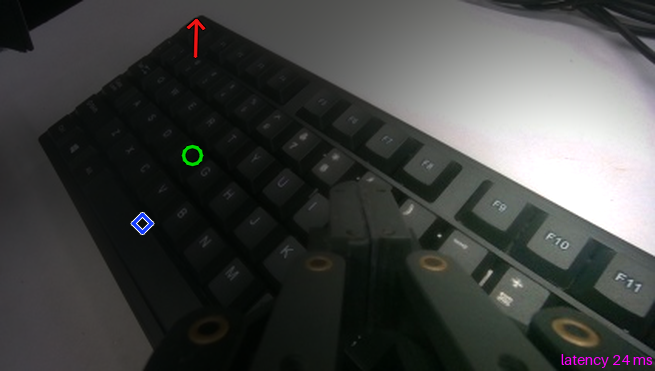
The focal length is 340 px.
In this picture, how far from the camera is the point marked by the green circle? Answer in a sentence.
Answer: From the lens, the point marked by the green circle is about 0.155 m away.
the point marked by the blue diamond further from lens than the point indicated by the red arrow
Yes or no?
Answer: no
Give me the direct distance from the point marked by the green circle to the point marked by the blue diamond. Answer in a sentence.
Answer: A straight line from the point marked by the green circle to the point marked by the blue diamond would be 0.036 m long.
